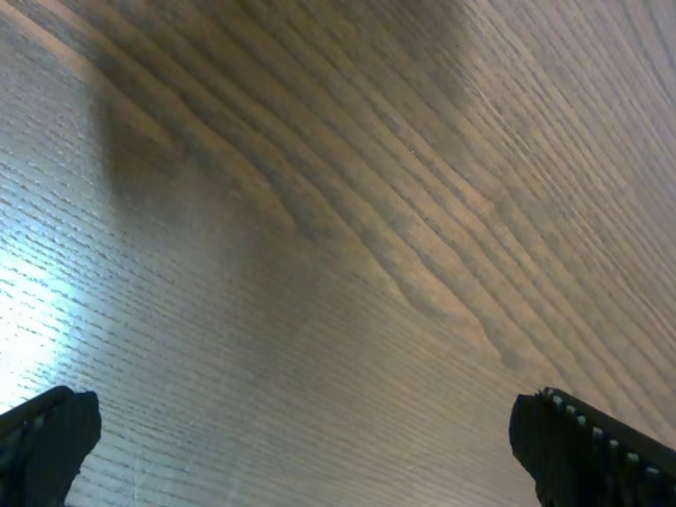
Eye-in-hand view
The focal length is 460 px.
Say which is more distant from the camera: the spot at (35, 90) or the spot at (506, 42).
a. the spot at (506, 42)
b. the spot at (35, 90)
a

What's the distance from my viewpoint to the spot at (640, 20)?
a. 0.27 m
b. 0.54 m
a

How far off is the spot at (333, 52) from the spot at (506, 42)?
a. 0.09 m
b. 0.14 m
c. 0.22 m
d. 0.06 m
a

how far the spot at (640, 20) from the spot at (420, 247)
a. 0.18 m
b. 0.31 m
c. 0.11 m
a

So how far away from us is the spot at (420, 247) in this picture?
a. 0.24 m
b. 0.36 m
a

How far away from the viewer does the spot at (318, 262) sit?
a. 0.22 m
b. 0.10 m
a

